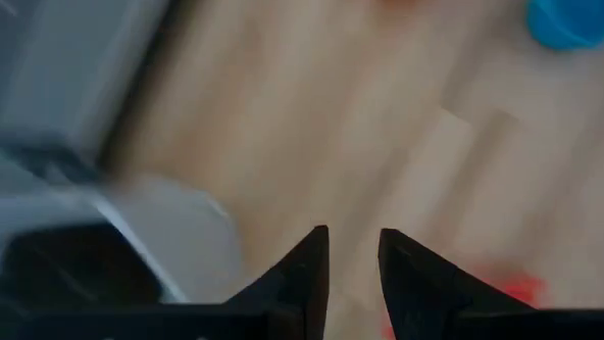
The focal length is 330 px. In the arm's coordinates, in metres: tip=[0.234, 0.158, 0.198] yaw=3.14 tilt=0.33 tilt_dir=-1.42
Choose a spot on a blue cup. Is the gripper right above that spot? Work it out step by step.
Blue cup: at (569, 23)
Where the gripper would land: (351, 202)
Offset right in the image ≈ 0.188 m
Offset up in the image ≈ 0.155 m
Image right, in the arm's axes = (cos(yaw), sin(yaw)) = (cos(3.14), sin(3.14)) = (-1.000, 0.002)
Image up, in the arm's axes = (-sin(yaw), cos(yaw)) = (-0.002, -1.000)
Move = offset right · image right + offset up · image up = 0.188 · (-1.000, 0.002) + 0.155 · (-0.002, -1.000) = (-0.188, -0.155) m
Goal = tip + move = (0.234, 0.158) + (-0.188, -0.155) = (0.046, 0.003) m
Distance to move = √((-0.188)² + (-0.155)²) = 0.244 m
Lined up (within 0.02 m)? 0.244 ≥ 0.02, so no
